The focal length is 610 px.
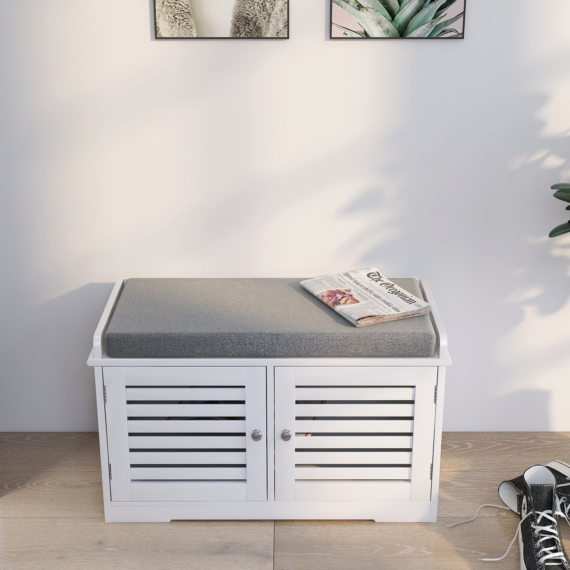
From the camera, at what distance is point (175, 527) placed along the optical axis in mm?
1629

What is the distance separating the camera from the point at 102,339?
1.52 metres

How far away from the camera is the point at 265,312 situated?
161 centimetres

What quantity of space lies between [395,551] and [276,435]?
419 millimetres

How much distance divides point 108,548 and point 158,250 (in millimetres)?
857

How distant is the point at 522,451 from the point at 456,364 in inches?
13.5

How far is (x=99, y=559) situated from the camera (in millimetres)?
1518

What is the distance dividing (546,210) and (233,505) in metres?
1.28

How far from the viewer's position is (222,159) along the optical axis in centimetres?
182

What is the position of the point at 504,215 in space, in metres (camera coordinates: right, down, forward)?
(0.68, -0.21, 1.87)

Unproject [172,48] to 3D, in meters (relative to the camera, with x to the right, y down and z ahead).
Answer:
(-0.32, -0.67, 1.73)

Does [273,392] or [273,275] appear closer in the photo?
[273,392]

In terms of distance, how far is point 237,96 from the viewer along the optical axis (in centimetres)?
177

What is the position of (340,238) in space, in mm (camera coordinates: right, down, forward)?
(172, -145, 1894)

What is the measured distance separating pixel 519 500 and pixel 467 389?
1.46 ft

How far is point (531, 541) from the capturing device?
1495mm

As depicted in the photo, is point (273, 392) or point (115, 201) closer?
point (273, 392)

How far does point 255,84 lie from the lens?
1763mm

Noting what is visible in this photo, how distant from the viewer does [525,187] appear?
1853 mm

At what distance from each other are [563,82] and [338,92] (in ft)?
2.14
